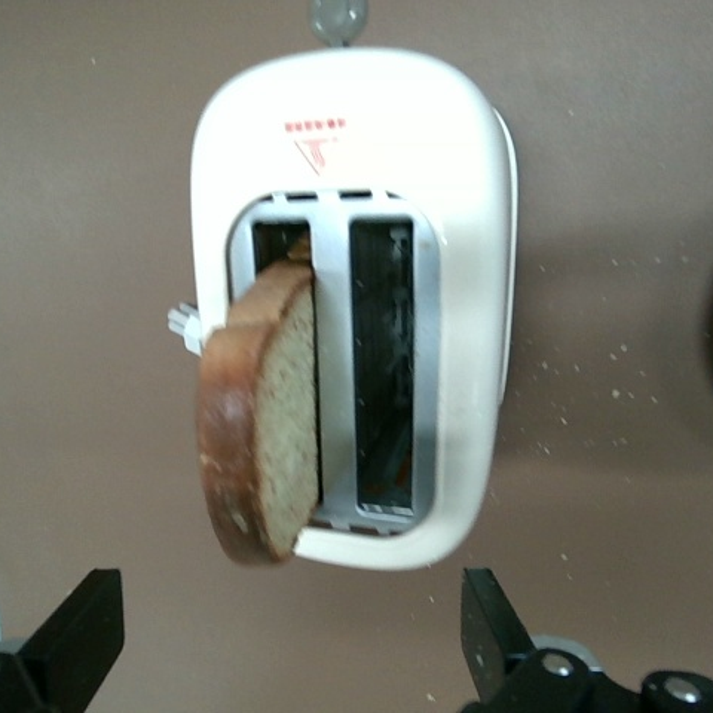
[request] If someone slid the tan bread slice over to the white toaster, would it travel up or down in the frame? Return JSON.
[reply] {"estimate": "up"}
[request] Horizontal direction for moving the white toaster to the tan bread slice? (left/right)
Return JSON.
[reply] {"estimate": "left"}
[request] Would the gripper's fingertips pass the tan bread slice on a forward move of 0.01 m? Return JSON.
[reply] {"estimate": false}
